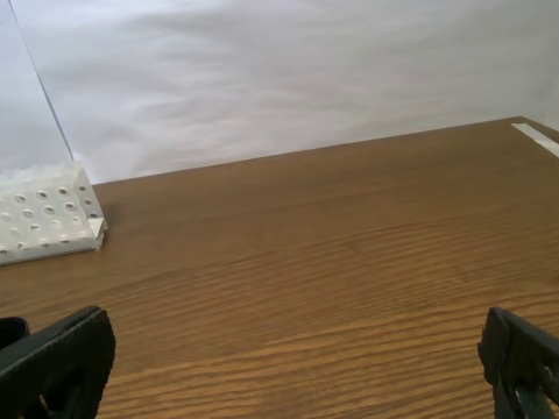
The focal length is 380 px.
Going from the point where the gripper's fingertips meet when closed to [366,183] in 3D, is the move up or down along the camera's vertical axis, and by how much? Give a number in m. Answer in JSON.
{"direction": "up", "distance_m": 0.068}

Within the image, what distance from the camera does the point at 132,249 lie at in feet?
1.482

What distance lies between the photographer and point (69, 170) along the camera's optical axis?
446mm

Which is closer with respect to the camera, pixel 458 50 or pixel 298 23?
pixel 298 23

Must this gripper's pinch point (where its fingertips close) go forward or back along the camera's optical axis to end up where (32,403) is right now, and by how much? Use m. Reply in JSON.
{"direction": "back", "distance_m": 0.026}

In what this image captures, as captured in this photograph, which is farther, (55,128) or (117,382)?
(55,128)

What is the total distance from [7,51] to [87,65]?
0.096 metres

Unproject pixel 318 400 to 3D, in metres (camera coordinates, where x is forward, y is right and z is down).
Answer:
(0.265, 0.028, 0.135)

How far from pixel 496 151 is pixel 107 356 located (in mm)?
624

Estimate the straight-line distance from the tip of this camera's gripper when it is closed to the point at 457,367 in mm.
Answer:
234

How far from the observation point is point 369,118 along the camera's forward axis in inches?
25.13

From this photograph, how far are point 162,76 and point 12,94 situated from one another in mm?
204

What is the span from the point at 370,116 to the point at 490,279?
367mm

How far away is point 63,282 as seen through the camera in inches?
16.29

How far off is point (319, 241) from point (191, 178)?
0.265 m

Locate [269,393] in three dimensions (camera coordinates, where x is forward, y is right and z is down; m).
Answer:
(0.274, -0.007, 0.133)

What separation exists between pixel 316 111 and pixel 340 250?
0.291 meters

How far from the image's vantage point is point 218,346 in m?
0.316

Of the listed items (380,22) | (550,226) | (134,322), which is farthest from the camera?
(380,22)

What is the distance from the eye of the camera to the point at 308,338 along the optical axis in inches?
12.34

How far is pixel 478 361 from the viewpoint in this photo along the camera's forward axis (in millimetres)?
277

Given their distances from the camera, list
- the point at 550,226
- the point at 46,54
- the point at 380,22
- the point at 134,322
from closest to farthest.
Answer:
1. the point at 134,322
2. the point at 550,226
3. the point at 46,54
4. the point at 380,22

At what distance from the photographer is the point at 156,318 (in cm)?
35.2

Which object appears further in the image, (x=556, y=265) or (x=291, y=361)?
(x=556, y=265)

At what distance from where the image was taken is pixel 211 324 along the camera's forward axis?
1.112 feet

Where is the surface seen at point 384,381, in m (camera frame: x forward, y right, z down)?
(0.273, 0.077, 0.125)

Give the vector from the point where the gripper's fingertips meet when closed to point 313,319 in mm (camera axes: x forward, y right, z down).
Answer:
(231, 26, 64)
